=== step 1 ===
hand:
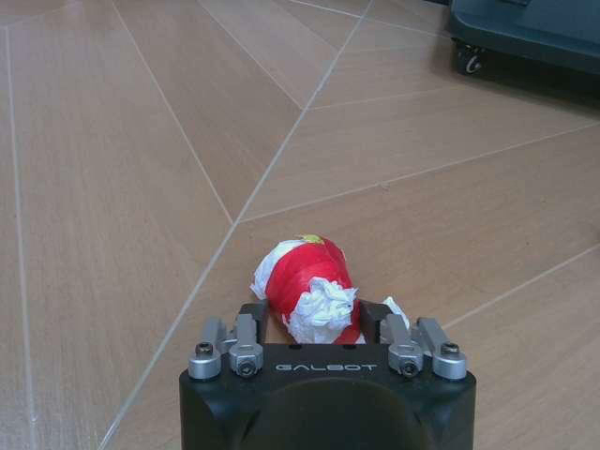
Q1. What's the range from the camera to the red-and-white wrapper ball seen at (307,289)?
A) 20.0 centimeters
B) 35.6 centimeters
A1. A)

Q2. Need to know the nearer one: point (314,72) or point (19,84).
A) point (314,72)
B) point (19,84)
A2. B)

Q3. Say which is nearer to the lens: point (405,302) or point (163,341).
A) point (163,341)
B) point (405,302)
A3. A)

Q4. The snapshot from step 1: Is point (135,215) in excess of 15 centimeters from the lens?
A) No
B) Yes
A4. B)

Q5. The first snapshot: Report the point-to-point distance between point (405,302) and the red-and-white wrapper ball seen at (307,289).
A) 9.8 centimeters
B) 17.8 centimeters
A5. A)

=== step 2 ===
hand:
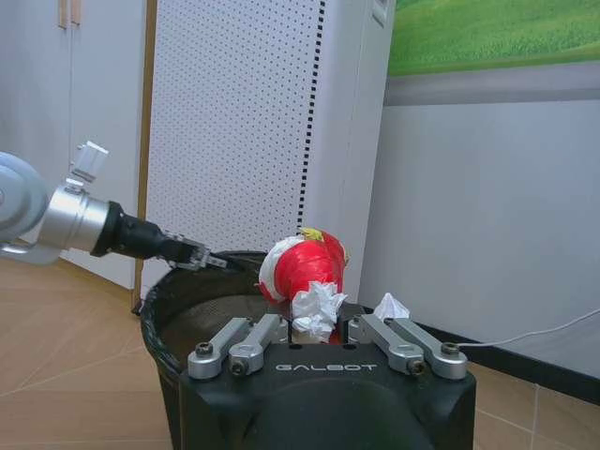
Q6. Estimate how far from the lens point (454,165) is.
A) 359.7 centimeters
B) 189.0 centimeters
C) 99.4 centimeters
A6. C)

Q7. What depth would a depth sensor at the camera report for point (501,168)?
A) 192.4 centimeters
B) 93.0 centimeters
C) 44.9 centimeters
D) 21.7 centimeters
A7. B)

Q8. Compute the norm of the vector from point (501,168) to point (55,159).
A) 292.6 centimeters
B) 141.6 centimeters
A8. B)

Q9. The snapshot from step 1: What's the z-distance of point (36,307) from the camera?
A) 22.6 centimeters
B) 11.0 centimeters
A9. A)

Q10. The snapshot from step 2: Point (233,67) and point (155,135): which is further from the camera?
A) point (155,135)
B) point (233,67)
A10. A)

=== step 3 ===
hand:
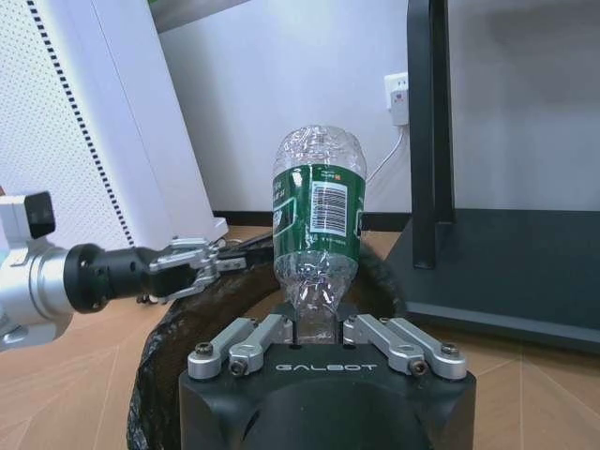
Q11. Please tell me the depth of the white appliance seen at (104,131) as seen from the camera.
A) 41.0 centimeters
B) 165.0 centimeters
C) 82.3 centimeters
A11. C)

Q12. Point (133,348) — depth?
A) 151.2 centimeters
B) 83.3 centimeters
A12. B)

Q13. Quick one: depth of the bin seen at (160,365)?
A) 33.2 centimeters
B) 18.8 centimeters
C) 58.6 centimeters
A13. A)

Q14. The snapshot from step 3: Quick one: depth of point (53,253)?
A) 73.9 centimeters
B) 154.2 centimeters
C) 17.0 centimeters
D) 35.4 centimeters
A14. D)

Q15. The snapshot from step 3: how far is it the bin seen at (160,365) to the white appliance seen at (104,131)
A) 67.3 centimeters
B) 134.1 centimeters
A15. A)

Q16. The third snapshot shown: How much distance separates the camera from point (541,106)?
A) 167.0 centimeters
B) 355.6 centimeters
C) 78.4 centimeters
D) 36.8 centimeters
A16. C)

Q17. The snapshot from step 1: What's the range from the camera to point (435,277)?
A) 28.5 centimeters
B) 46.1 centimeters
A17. A)

